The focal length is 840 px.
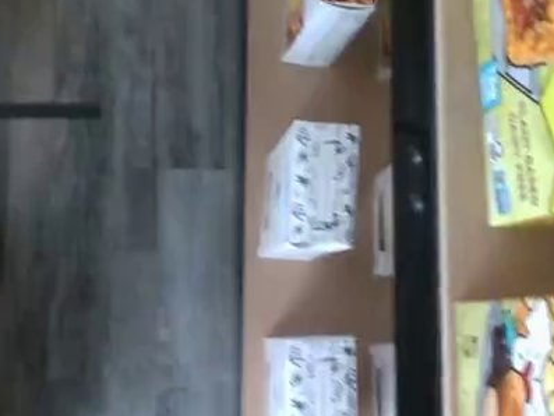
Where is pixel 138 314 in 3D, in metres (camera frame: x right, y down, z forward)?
(-0.163, 0.126, 1.006)

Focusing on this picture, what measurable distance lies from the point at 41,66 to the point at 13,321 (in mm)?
306

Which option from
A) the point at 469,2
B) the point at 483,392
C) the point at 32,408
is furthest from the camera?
the point at 32,408

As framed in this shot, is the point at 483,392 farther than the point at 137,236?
No

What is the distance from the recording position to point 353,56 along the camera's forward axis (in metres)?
1.007

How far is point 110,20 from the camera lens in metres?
1.053

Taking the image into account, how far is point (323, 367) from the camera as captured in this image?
2.540 ft

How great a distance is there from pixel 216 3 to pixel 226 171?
21.8 cm

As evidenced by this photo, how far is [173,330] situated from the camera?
100.9 cm

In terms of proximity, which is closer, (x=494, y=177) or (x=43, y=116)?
(x=494, y=177)

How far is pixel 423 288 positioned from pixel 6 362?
0.737 m

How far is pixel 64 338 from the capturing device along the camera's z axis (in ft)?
3.245

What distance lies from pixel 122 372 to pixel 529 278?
0.740 m

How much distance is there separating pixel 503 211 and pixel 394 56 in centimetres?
10.8

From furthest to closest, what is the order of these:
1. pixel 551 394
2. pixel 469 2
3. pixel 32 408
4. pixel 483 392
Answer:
pixel 32 408 → pixel 469 2 → pixel 483 392 → pixel 551 394

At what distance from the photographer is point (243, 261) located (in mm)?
1034

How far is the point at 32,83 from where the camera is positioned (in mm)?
1028

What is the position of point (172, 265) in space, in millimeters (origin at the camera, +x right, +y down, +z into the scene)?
(-126, 70, 1020)

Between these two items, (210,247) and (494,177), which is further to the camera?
(210,247)

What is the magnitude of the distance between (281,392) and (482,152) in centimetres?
50.9

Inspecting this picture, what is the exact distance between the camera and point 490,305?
293 millimetres

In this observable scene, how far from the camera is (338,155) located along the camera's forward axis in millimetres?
803

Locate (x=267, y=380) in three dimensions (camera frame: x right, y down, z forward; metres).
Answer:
(-0.010, 0.186, 0.916)
